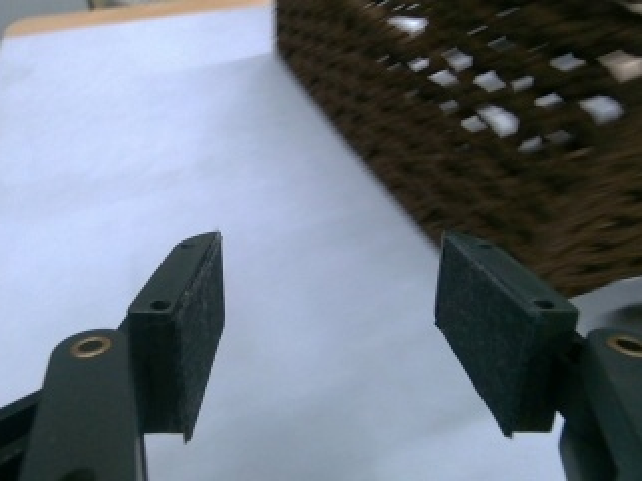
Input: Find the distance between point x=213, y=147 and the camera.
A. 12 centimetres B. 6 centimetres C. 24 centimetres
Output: C. 24 centimetres
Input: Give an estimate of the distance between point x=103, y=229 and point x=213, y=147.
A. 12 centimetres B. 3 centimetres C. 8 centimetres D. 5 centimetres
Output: C. 8 centimetres
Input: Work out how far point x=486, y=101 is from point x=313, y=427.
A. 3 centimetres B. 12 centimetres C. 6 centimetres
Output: B. 12 centimetres
